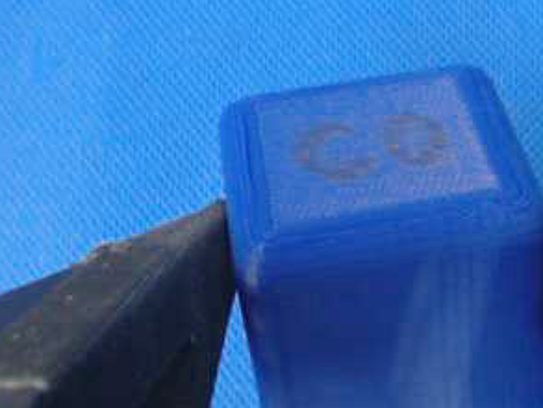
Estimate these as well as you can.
Input: Is point column 512, row 255 more in the foreground than point column 76, row 256? Reply YES or NO.
Output: YES.
Input: Tell me the distance from the viewpoint to point column 228, row 229.
Output: 14.5 cm.
Input: Estimate the distance from the camera to point column 214, row 164.
Output: 21.8 cm.
Input: In this image, is point column 19, row 106 over 9.6 cm away from the camera? Reply YES or NO.
Output: YES.
Input: From this vantage point, how far off is point column 530, row 2?
Output: 21.8 cm.
Input: I'd like the distance from the camera to point column 464, row 169.
Output: 13.8 cm.
Input: Based on this photo, what's the distance between point column 76, row 256 and point column 464, row 169?
Output: 9.7 cm.
